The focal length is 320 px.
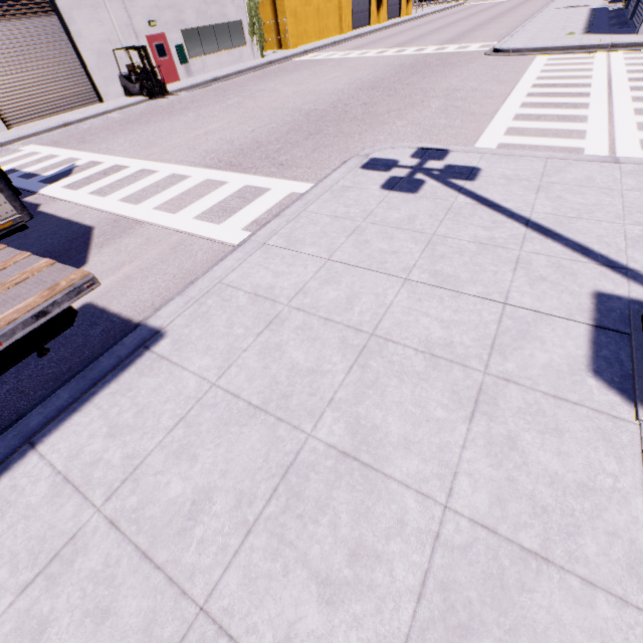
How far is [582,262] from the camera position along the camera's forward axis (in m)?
4.32

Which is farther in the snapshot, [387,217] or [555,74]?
[555,74]

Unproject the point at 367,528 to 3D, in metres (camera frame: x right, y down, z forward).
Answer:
(0.35, 1.57, 2.44)

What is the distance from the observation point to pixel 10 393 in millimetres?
4082

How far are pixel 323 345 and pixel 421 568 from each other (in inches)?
87.2

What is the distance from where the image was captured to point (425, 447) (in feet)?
9.25

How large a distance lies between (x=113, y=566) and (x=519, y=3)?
6873cm

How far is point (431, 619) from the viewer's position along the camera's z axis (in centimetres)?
205

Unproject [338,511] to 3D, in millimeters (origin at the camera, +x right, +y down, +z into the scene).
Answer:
(131, 1501, 2535)

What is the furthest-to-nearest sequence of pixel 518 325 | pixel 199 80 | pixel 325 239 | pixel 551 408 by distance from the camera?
1. pixel 199 80
2. pixel 325 239
3. pixel 518 325
4. pixel 551 408

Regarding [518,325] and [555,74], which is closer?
[518,325]

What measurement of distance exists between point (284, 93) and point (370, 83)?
13.8 feet

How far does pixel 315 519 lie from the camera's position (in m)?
2.51

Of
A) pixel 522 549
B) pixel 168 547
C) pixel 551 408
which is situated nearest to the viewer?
pixel 522 549

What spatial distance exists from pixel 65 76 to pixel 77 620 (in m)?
23.5

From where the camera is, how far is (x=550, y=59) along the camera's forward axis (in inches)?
604

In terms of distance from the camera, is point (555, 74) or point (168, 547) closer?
point (168, 547)

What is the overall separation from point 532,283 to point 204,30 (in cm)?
2814

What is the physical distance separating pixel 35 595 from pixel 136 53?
82.6ft

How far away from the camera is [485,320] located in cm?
379

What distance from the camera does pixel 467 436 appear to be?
2.85m

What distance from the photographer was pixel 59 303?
8.17 feet

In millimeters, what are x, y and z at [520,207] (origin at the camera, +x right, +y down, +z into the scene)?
(3409, -1949, 5496)
